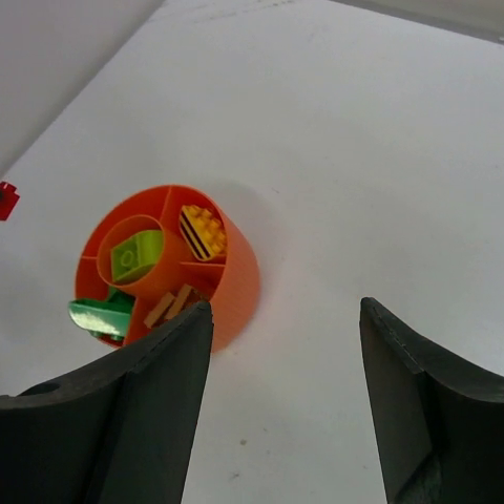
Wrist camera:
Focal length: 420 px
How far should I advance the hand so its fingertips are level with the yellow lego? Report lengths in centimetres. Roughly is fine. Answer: Close to 17 cm.
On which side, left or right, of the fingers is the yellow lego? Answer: Left, that's it.
